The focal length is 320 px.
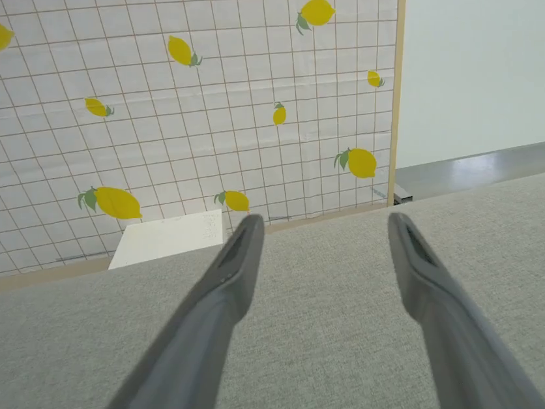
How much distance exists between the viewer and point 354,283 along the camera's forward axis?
0.730 feet

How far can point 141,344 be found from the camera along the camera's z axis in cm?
20.5

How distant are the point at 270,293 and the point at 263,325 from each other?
0.03 m

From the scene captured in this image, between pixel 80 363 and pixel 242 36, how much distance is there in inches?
23.99

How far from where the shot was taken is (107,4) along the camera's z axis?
576 millimetres

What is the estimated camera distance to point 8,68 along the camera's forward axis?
1.959 feet

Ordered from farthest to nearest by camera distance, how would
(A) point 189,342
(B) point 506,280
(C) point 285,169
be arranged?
(C) point 285,169 → (B) point 506,280 → (A) point 189,342

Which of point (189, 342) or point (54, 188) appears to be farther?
point (54, 188)

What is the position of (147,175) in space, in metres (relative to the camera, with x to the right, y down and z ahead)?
(-0.270, -0.065, 0.731)

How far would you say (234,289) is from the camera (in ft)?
0.27

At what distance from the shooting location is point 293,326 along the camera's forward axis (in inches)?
7.76

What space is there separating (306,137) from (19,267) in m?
0.72

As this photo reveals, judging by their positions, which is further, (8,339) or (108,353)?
(8,339)

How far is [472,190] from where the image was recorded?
1.118 ft

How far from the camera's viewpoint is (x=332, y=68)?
2.244 feet

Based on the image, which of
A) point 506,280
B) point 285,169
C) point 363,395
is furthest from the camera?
point 285,169

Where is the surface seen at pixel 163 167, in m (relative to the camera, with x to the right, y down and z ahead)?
(-0.235, -0.081, 0.730)

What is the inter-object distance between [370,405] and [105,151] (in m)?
0.70

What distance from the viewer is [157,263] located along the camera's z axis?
297 millimetres

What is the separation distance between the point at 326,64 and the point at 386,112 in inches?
7.65

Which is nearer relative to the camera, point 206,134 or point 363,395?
point 363,395

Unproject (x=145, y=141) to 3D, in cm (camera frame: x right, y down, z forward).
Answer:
(-26.2, -13.3, 69.6)

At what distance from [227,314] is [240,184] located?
0.70m
